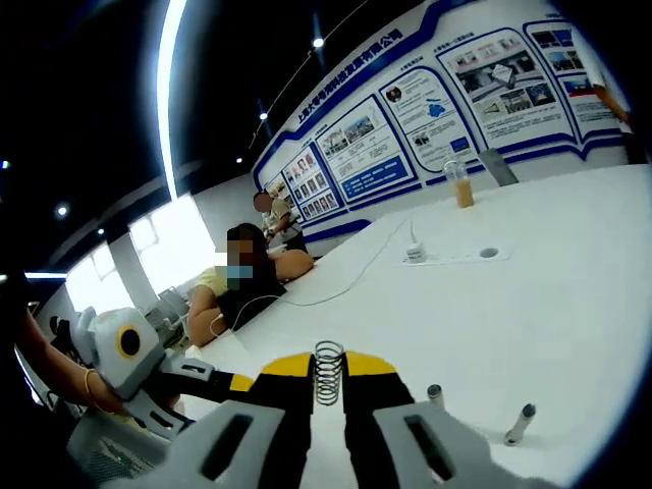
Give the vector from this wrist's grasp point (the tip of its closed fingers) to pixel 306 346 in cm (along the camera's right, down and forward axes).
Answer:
(-4.6, 10.7, 22.9)

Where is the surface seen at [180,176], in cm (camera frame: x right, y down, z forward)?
(-311.1, -157.1, 349.1)

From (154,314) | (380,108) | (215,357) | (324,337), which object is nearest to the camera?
(324,337)

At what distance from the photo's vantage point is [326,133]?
2.615 metres

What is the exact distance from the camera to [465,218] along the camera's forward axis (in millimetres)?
566

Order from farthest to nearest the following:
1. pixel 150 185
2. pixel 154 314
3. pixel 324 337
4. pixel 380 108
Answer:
pixel 154 314 > pixel 150 185 > pixel 380 108 > pixel 324 337

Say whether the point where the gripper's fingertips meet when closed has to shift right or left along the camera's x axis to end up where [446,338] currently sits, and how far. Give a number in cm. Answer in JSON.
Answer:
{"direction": "right", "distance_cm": 14.3}

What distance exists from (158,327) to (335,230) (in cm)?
434.3

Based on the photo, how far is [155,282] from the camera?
11.098ft

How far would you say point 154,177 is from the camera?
281.0 cm

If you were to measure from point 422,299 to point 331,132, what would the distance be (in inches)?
108.84

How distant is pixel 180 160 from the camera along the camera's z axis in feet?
9.928

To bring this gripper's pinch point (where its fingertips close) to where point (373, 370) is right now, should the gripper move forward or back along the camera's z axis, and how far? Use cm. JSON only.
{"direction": "back", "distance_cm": 4.1}

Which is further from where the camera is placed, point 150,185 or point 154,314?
point 154,314

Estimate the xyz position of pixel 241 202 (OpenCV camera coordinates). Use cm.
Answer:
(-205.8, -116.5, 464.3)

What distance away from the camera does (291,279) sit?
81.0 cm

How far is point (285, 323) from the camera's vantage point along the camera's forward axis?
485mm

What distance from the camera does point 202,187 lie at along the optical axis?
4.089m

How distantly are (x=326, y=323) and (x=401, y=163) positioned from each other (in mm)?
2203

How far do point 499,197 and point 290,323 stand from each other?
31.28 inches

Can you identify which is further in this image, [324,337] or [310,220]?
[310,220]

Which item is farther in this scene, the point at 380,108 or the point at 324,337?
the point at 380,108

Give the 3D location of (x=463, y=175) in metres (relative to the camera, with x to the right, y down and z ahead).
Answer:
(0.475, -0.272, 0.623)

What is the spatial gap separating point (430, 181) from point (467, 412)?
7.499ft

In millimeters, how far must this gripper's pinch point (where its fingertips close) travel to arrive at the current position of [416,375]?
142

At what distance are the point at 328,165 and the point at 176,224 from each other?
344.0cm

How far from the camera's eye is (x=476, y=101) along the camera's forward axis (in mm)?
1182
